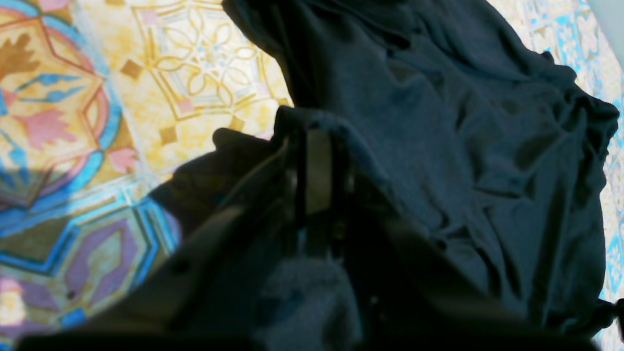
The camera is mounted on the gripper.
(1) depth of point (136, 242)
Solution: Its depth is about 13.1 cm.
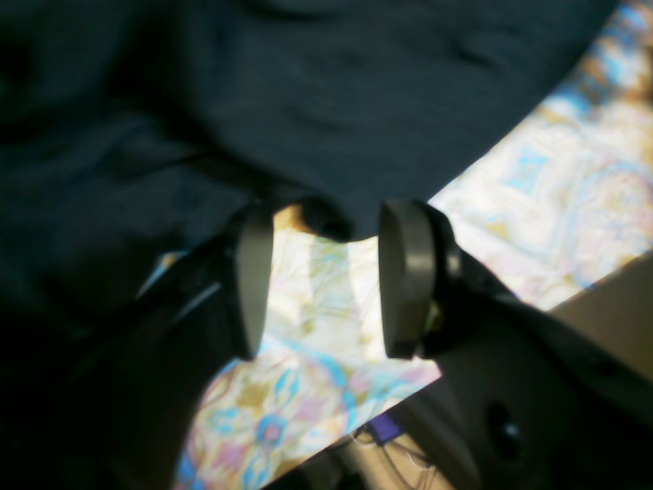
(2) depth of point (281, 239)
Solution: Its depth is about 16.8 cm.
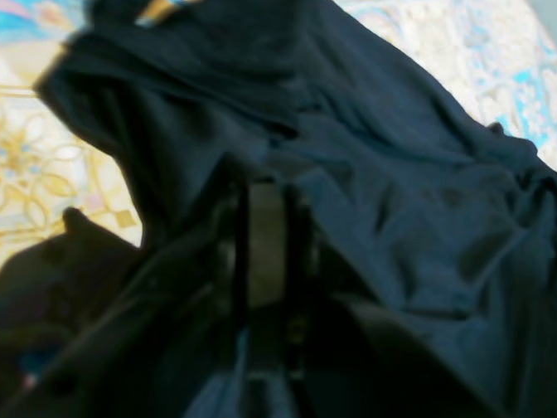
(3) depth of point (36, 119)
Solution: Its depth is about 16.9 cm.
